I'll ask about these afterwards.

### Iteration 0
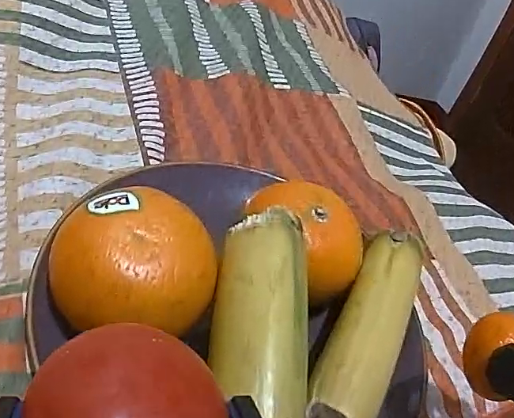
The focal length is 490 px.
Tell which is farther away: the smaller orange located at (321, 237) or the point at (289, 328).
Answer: smaller orange located at (321, 237)
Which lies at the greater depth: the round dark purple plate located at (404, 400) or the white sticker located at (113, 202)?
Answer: round dark purple plate
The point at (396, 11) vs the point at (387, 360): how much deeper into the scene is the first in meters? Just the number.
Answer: 1.519
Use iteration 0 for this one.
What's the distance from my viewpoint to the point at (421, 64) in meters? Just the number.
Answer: 2.025
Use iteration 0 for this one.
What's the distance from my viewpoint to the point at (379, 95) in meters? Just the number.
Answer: 0.516

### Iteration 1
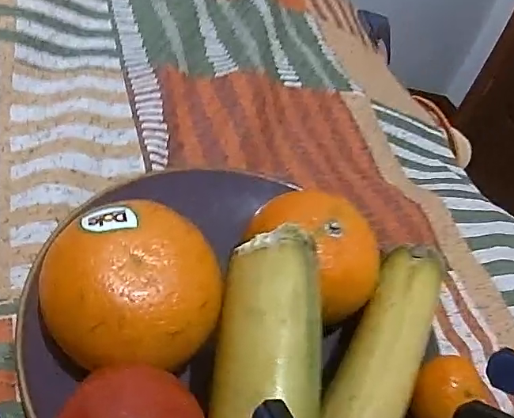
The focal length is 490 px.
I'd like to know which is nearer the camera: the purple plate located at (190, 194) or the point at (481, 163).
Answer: purple plate located at (190, 194)
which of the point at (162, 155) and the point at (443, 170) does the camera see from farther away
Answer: point at (443, 170)
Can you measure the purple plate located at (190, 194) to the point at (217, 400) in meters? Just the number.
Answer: 0.120
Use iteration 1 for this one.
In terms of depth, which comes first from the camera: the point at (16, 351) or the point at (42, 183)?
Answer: point at (16, 351)

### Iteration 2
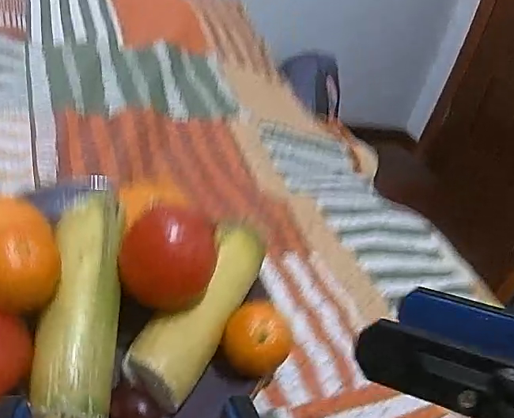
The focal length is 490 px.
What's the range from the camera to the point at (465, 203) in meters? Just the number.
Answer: 2.078
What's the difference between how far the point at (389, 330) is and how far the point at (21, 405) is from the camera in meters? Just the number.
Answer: 0.035
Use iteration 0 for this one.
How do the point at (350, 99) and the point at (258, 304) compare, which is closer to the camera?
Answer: point at (258, 304)
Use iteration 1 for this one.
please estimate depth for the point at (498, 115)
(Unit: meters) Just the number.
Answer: 1.966
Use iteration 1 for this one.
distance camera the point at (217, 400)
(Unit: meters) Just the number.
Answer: 0.147
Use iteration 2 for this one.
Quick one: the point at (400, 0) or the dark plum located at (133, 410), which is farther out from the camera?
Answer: point at (400, 0)
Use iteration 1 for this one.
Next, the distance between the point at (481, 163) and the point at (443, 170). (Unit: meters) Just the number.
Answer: 1.860
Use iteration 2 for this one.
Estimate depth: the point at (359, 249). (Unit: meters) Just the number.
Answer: 0.377
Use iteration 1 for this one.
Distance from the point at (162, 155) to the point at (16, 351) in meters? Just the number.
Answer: 0.147
